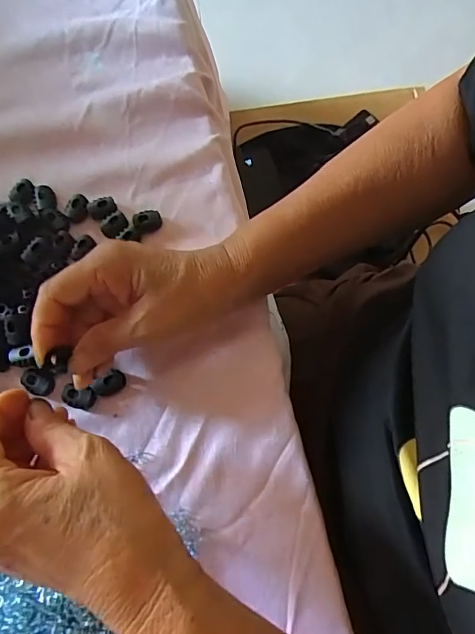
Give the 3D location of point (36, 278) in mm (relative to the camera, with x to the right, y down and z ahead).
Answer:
(-150, -28, 340)

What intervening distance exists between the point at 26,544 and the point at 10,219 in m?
0.243

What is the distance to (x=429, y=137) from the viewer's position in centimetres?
30.3

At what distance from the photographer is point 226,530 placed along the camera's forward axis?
0.983 feet

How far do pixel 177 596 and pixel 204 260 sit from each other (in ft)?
0.598

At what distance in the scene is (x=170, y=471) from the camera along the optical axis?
1.013 ft

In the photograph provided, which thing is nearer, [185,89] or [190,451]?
[190,451]

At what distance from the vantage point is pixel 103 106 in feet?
1.273

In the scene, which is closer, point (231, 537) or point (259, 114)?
point (231, 537)

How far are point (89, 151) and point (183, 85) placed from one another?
0.313 ft

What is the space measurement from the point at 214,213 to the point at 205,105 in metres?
0.099

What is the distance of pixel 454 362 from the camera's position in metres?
0.234

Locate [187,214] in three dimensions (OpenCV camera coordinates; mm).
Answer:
(-40, -82, 367)

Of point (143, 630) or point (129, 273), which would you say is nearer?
point (143, 630)

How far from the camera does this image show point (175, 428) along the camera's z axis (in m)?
0.319

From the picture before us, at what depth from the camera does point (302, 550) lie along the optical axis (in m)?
0.296

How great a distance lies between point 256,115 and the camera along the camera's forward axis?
26.23 inches

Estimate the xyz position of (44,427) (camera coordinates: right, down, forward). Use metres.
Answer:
(-0.104, 0.060, 0.247)

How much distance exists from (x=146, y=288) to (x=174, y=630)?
6.73 inches

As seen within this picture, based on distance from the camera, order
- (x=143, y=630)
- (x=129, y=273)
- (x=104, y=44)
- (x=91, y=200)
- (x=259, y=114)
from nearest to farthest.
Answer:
(x=143, y=630), (x=129, y=273), (x=91, y=200), (x=104, y=44), (x=259, y=114)

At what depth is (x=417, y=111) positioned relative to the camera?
316 mm

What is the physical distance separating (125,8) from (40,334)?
32.3 centimetres

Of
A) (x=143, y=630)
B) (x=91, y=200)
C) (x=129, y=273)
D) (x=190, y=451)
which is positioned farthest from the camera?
(x=91, y=200)
